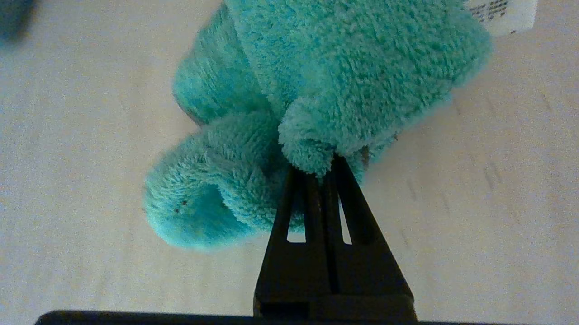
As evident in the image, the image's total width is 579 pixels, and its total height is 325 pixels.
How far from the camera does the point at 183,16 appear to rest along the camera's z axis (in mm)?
160

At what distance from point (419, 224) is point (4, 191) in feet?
0.745

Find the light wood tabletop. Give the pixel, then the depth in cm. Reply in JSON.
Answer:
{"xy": [497, 203], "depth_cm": 12.9}

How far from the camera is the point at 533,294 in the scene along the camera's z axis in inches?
4.36

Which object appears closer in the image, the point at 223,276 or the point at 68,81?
the point at 223,276

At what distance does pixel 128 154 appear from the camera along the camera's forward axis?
153 millimetres

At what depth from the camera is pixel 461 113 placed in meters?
0.130

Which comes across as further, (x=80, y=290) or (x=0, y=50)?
(x=0, y=50)

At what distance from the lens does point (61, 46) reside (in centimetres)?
17.7

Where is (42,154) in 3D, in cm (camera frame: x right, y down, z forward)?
(-14.2, -0.7, 16.6)

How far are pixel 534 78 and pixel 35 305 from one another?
25.7 centimetres

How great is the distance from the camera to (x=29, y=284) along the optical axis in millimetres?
153

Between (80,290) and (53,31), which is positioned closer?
(80,290)

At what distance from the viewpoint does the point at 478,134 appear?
5.14 inches

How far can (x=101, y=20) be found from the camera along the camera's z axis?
0.173 m

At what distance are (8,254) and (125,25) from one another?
0.143 meters

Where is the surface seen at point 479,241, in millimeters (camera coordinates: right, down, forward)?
(83, 33, 128)

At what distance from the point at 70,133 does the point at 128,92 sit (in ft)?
0.138

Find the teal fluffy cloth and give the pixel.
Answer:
(339, 67)
